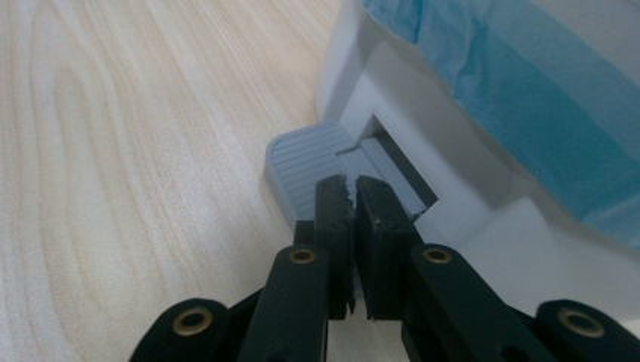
Operator: Find the grey pedal. Give the pixel, then the depth in millimetres.
Robot: (302, 162), 124 millimeters
Operator: Check if pixel (73, 67) is closer to camera than pixel (375, 293). Write 1 for yes and 0 for no.
Robot: 0
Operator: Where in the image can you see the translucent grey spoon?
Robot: I can't see the translucent grey spoon here.
